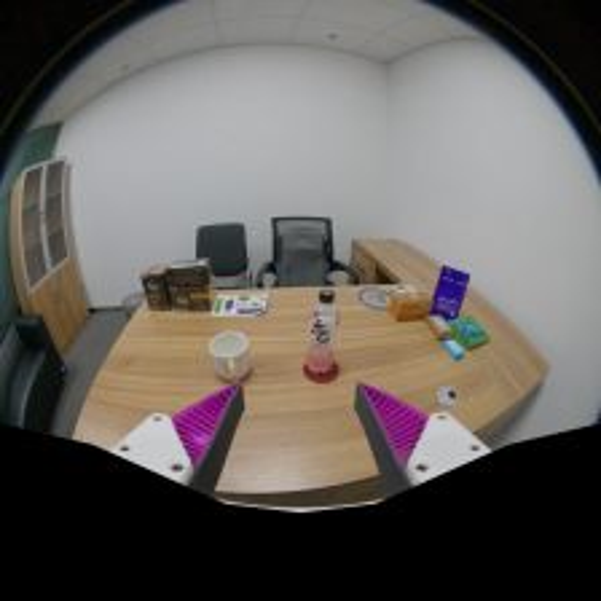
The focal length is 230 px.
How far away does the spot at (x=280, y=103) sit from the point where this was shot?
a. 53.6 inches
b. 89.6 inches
a.

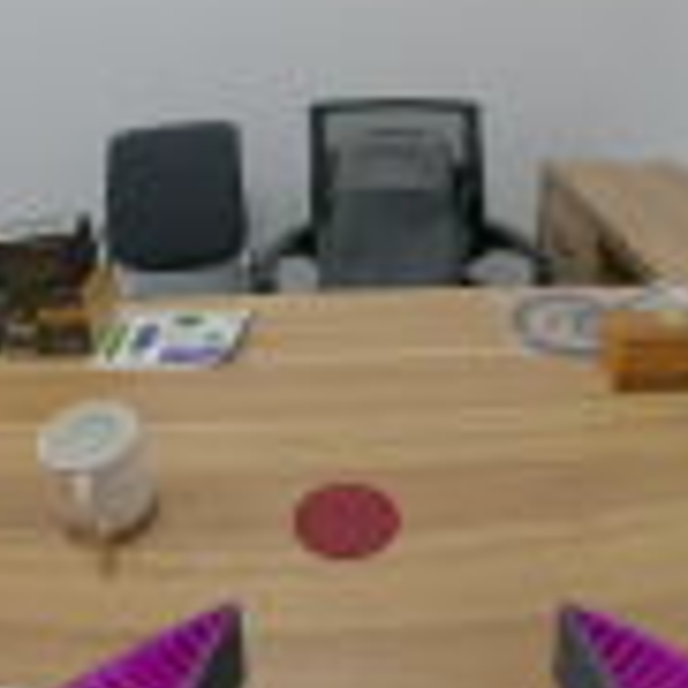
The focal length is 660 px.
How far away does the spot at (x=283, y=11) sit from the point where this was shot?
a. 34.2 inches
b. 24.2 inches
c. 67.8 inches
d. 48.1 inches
c.

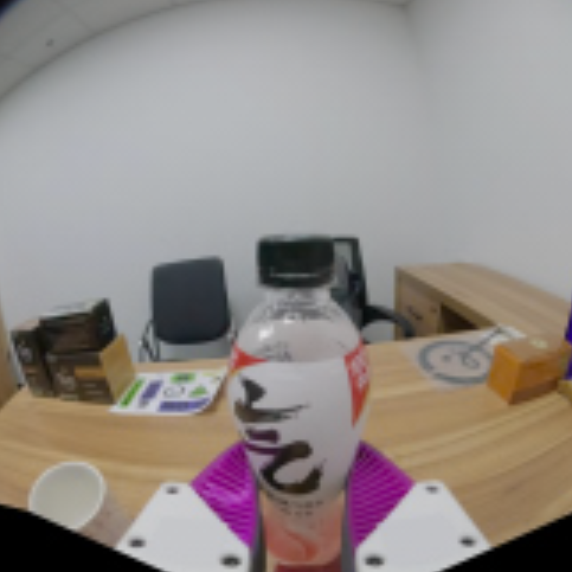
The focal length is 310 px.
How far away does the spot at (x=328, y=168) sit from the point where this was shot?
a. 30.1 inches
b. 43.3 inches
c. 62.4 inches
c.

